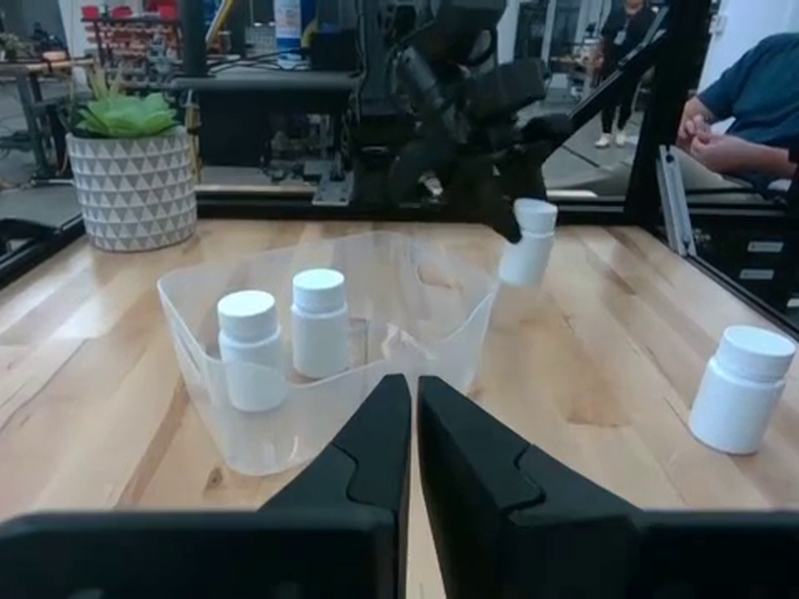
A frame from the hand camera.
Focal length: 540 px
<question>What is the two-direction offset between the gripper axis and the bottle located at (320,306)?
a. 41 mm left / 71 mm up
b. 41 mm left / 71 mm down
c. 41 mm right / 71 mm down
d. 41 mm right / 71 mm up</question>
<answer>b</answer>
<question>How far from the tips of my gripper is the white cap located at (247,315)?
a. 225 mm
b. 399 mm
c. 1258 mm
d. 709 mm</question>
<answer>a</answer>
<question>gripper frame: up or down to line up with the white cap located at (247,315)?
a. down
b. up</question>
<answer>a</answer>
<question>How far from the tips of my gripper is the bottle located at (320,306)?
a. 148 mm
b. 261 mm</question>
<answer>b</answer>
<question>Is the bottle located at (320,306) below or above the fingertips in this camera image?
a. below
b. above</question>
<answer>b</answer>
